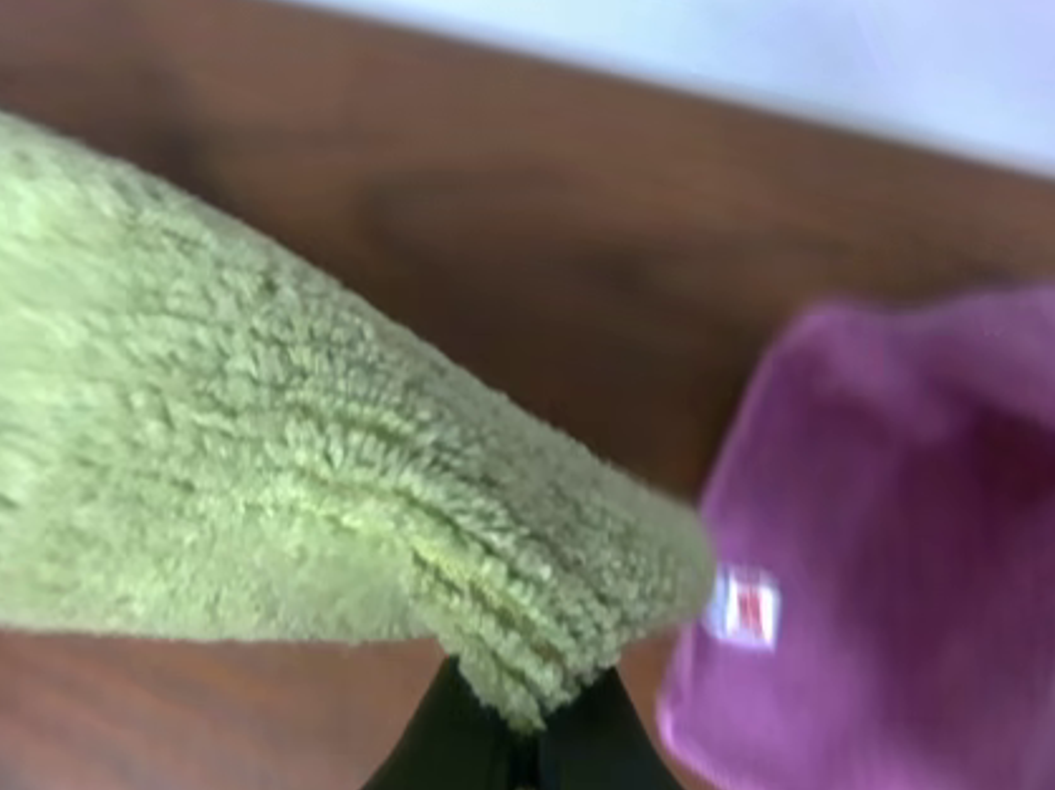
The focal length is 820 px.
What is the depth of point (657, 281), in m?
0.34
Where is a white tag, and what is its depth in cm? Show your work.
Pixel: (745, 604)
Endpoints: (737, 645), (752, 568)
Apparent size = √((752 − 737)² + (645 − 568)²) = 78 px
Physical size ≈ 2.6 cm
Depth = focal length × physical size ÷ apparent size = 820 × 2.6 ÷ 78 = 27.3 cm
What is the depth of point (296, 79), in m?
0.37
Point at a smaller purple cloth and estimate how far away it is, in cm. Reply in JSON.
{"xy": [1043, 654], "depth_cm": 25.2}
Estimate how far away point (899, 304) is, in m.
0.34
